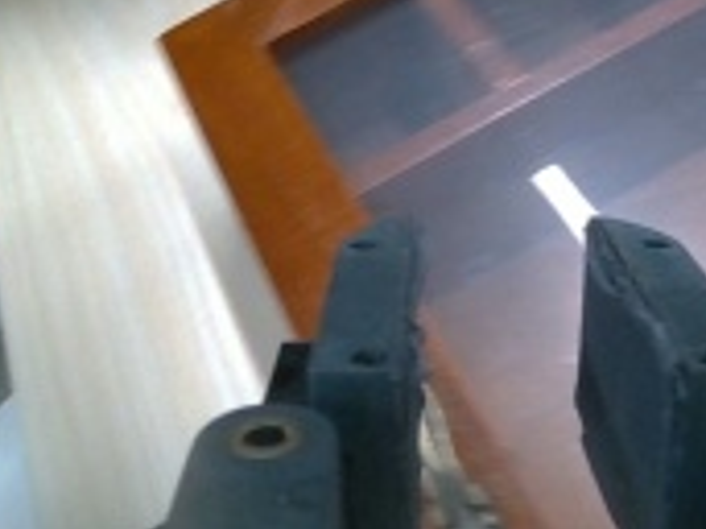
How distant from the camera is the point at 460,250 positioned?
188mm

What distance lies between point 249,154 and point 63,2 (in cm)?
19.5

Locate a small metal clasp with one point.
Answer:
(468, 518)

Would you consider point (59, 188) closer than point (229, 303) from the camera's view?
No

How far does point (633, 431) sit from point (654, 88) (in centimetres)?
13.1

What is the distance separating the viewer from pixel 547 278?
0.181 m

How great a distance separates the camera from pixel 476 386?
171 mm

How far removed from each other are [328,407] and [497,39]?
15.6cm

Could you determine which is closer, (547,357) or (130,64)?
(547,357)

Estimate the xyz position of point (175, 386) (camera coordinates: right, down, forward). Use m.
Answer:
(-0.046, 0.032, 0.241)

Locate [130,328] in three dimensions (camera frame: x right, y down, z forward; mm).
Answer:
(-61, 18, 256)

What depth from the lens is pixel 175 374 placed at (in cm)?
24.3

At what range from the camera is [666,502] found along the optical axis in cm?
7.8

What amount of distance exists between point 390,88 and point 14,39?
19.9 centimetres

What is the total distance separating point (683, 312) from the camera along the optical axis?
82 millimetres

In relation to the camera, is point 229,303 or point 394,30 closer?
point 394,30

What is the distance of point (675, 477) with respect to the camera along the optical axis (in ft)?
0.252

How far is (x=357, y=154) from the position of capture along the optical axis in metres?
0.205
